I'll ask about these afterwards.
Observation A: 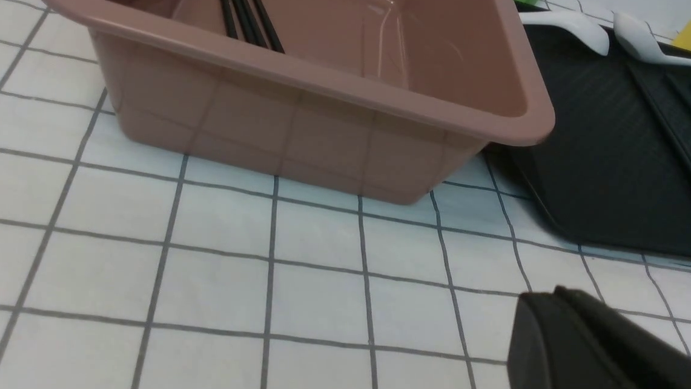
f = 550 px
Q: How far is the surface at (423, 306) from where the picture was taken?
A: 26.7 cm
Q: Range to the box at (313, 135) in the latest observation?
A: 25.5 cm
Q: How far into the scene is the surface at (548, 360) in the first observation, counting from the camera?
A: 9.1 cm
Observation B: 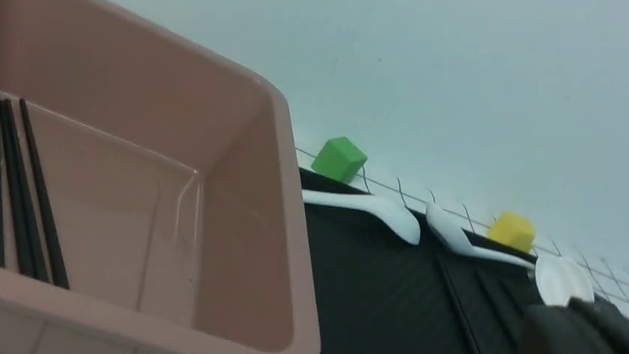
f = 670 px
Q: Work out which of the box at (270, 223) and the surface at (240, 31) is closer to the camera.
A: the box at (270, 223)
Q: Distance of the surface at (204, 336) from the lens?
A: 27.6 cm
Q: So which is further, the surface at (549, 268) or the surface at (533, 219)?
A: the surface at (533, 219)
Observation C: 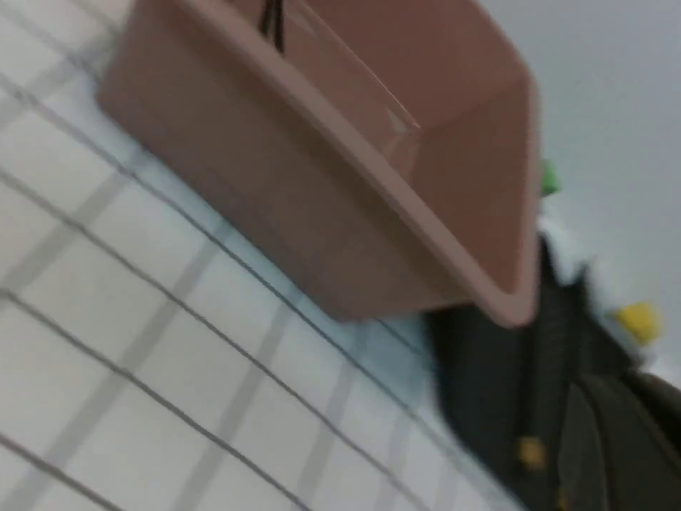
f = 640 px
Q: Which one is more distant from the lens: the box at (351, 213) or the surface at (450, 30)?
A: the surface at (450, 30)
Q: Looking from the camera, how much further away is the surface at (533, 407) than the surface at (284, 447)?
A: 17.6 cm
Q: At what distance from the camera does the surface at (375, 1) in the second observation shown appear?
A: 63.0 cm
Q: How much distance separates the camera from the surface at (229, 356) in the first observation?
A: 21.9 cm
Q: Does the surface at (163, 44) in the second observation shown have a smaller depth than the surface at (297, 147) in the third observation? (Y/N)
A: N
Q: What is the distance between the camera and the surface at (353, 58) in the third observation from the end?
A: 39.7 cm
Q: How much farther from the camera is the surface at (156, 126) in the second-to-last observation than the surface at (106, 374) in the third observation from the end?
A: 31.2 cm
